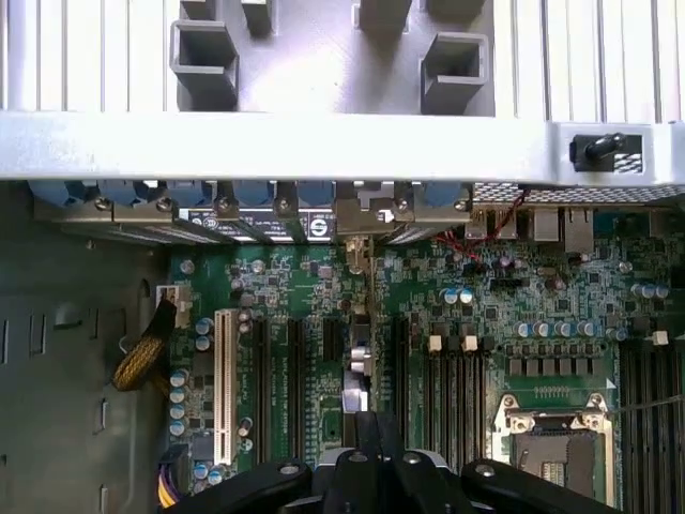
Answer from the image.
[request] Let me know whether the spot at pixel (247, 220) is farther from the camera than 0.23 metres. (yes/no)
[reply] no
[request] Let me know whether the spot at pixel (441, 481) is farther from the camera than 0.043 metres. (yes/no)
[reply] yes
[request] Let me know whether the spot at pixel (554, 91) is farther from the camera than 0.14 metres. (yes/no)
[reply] yes
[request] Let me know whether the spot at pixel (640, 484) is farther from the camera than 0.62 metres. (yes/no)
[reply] no
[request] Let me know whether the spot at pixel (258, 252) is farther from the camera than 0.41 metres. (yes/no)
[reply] no
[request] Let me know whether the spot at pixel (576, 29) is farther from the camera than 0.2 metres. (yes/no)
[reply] yes
